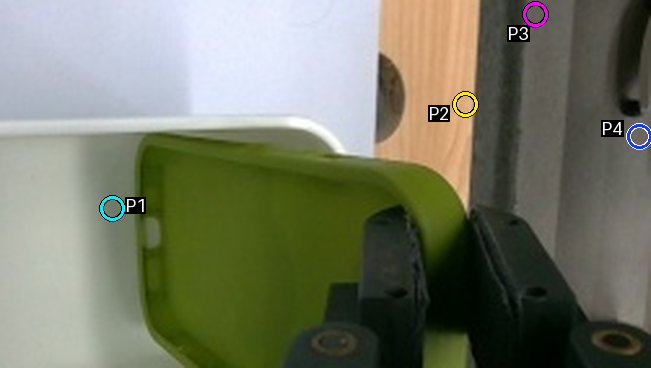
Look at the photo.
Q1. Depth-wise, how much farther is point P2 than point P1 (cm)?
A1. 14 centimeters

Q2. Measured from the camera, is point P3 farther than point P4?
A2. no

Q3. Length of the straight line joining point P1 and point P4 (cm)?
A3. 184 centimeters

